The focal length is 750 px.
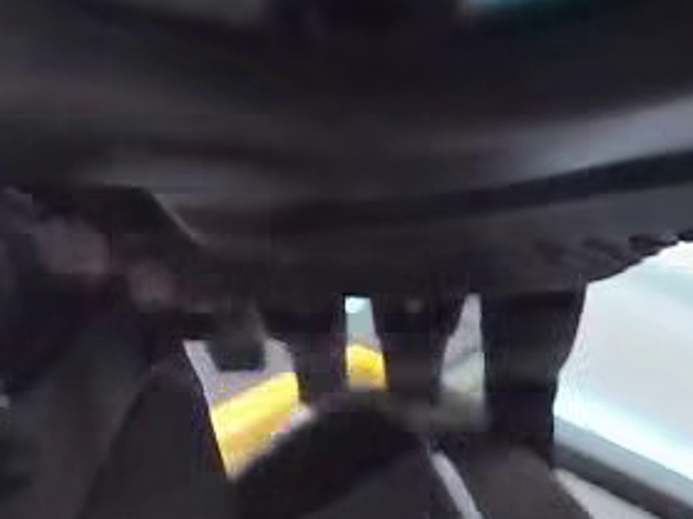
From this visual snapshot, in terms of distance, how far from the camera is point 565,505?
11.0 cm

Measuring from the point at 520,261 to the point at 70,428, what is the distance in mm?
47

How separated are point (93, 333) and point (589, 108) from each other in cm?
4.6

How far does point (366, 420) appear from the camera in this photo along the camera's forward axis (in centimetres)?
11.7

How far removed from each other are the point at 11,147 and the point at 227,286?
2.6 cm

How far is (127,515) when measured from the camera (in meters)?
0.07

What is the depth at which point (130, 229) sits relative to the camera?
7.1cm

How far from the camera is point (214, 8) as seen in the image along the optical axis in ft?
0.18

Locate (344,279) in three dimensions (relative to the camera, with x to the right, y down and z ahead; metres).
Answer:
(0.000, 0.002, 0.077)

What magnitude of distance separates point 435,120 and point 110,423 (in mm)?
39

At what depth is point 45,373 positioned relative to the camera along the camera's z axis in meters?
0.06

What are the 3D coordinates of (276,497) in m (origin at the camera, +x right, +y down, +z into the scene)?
(-0.011, 0.040, 0.120)

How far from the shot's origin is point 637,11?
0.197ft

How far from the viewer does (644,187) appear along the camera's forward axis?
0.236 feet

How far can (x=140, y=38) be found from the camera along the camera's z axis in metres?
0.06

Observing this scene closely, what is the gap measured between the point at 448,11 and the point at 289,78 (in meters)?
0.01

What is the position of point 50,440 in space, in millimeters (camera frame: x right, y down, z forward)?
(-25, 15, 60)
